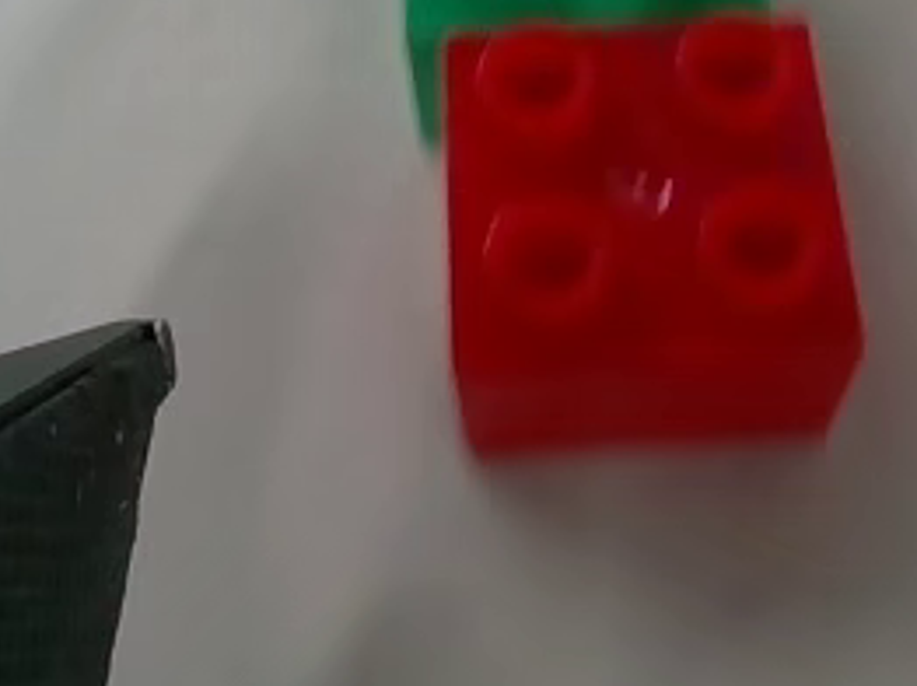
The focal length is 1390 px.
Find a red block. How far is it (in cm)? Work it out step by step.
Location: (645, 215)
Opposite edges: (639, 30), (663, 439)
Apparent size = √((663 − 639)² + (439 − 30)²) = 410 px
Physical size ≈ 3.4 cm
Distance from the camera = focal length × physical size ÷ apparent size = 1390 × 3.4 ÷ 410 = 11.5 cm
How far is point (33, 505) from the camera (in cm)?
7.7
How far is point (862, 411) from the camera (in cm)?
12.3
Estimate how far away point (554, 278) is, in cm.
10.7
